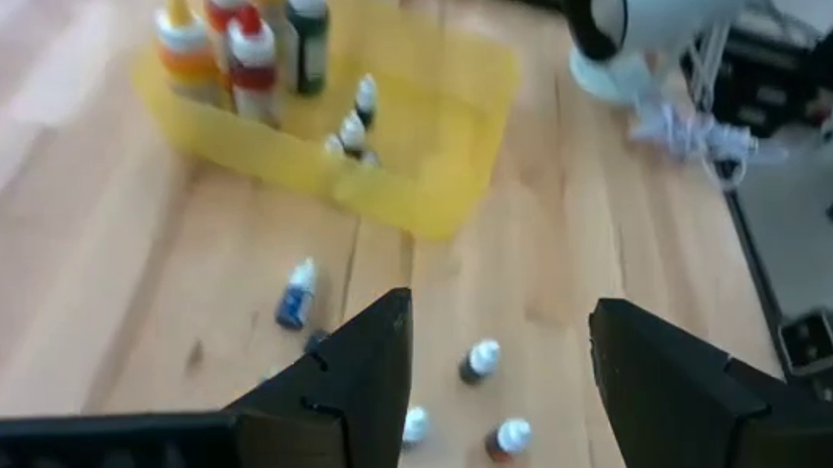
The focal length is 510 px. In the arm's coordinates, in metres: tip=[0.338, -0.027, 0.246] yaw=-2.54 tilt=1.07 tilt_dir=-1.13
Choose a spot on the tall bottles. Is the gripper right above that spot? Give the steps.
Tall bottles: at (245, 40)
Where the gripper would land: below the picture
Offset right in the picture: about -0.124 m
Offset up in the picture: about 0.249 m
Picture right, in the arm's axes = (cos(yaw), sin(yaw)) = (cos(-2.54), sin(-2.54)) = (-0.824, -0.566)
Picture up, in the arm's axes = (-sin(yaw), cos(yaw)) = (0.566, -0.824)
Move = offset right * picture right + offset up * picture up = -0.124 * (-0.824, -0.566) + 0.249 * (0.566, -0.824) = (0.243, -0.135) m
Target = tip + move = (0.338, -0.027) + (0.243, -0.135) = (0.581, -0.162) m
Length of the move = sqrt(0.243^2 + (-0.135)^2) = 0.278 m
Lined up (within 0.02 m)? 0.278 >= 0.02, so no
